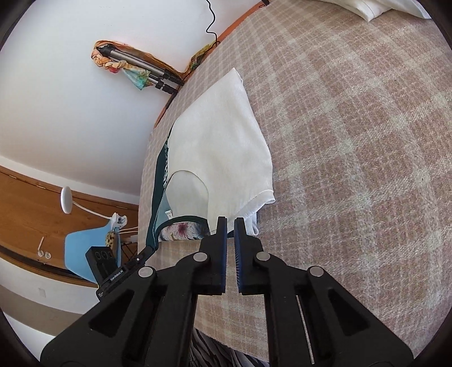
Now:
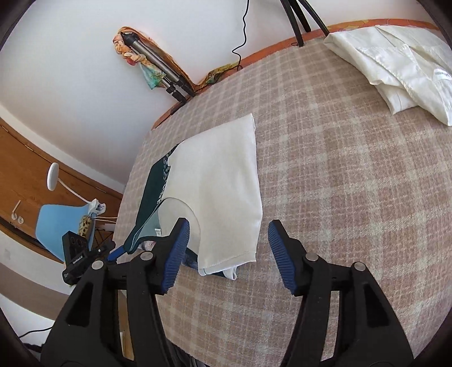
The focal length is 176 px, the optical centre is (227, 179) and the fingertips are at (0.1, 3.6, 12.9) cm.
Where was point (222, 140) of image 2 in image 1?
[213, 100]
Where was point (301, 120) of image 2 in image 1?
[283, 56]
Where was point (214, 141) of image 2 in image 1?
[205, 105]
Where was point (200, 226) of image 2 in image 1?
[207, 188]
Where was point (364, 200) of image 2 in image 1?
[373, 97]
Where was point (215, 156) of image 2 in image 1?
[210, 119]
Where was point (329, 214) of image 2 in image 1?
[342, 124]
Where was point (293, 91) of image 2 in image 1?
[269, 38]
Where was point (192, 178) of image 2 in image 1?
[191, 146]
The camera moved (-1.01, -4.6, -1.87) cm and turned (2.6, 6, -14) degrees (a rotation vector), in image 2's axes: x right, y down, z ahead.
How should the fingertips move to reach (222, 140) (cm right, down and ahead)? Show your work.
In image 1: (213, 100)
Lens distortion: too large to triangulate
Depth: about 26.0 cm
Right of the camera = (x - centre x) * depth / focal length = (222 - 227) * 26.0 / 176 = -0.7 cm
Down from the camera = (y - centre y) * depth / focal length = (140 - 179) * 26.0 / 176 = -5.8 cm
From the fingertips = (right, down, depth) - fingertips = (-0.7, -5.8, 26.0) - (0.1, 3.6, 12.9) = (-0.8, -9.4, 13.1) cm
Between the fingers? no
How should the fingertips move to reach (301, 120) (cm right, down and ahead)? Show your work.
In image 1: (283, 56)
Lens distortion: too large to triangulate
Depth: about 19.3 cm
Right of the camera: about 9.0 cm
Down from the camera: about -7.2 cm
From the fingertips = (right, down, depth) - fingertips = (9.0, -7.2, 19.3) - (0.1, 3.6, 12.9) = (8.9, -10.8, 6.4) cm
Between the fingers? no
